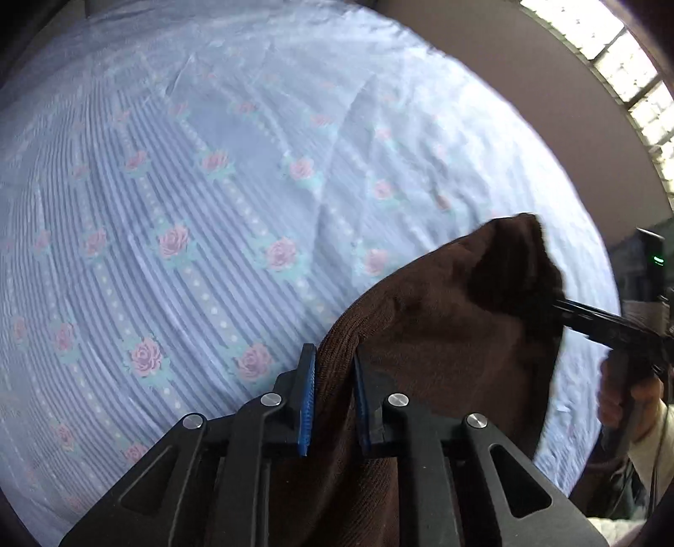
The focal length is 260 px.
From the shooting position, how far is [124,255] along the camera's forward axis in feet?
0.360

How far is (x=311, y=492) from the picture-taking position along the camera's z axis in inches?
3.71

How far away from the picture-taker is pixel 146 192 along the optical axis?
0.401 ft

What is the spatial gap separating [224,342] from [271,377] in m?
0.028

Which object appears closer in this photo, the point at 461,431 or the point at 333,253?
the point at 461,431

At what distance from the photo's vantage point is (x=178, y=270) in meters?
0.118

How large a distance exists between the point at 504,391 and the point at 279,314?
0.167 meters

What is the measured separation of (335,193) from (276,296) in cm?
7.6

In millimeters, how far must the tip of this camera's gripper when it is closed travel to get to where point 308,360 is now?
31

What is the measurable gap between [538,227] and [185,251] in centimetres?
26.0

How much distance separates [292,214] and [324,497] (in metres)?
0.153

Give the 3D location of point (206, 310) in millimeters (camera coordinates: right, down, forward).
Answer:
(-64, 11, 117)

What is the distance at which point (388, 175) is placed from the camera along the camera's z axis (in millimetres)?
176

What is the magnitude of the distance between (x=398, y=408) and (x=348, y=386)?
4.0 cm

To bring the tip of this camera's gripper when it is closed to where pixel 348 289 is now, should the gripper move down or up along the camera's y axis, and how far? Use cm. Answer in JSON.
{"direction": "up", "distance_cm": 3.4}

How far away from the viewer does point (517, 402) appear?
6.04 inches

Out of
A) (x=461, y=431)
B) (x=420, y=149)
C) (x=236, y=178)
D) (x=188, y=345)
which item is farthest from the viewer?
(x=420, y=149)

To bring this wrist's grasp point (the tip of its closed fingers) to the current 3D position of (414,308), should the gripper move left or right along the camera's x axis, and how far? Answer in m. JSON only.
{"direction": "right", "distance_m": 0.044}

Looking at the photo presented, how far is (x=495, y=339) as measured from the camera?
0.158 meters

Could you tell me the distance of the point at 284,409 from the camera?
0.245ft

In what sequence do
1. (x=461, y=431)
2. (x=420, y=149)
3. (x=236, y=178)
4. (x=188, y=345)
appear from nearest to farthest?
1. (x=461, y=431)
2. (x=188, y=345)
3. (x=236, y=178)
4. (x=420, y=149)

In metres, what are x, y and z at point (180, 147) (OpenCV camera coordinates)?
(-0.107, -0.097, 0.136)

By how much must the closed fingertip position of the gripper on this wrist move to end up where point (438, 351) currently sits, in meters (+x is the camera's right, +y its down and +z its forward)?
(0.061, 0.003, 0.012)

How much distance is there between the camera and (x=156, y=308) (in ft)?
0.358

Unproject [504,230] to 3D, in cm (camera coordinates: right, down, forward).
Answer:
(13.4, -4.6, 17.2)

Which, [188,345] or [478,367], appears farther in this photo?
[478,367]

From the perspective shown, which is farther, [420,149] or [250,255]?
[420,149]
